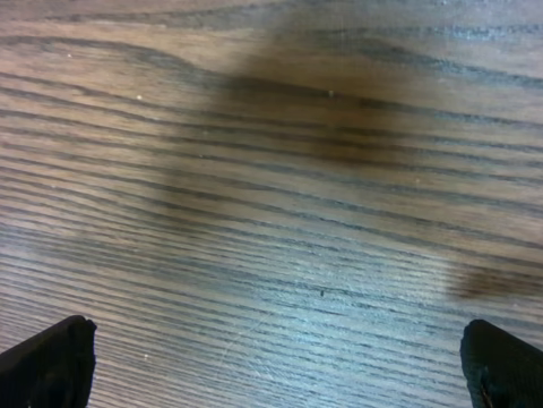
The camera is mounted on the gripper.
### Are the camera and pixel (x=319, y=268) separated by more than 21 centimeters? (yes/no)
no

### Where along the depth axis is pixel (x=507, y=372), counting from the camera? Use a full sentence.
Measured from the camera, pixel (x=507, y=372) is 7.4 centimeters away.

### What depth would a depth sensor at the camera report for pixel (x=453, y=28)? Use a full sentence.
Pixel (x=453, y=28) sits 8.7 centimeters from the camera.

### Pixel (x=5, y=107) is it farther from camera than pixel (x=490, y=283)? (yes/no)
yes

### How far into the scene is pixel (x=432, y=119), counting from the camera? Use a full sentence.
The camera depth at pixel (x=432, y=119) is 9.4 centimeters.

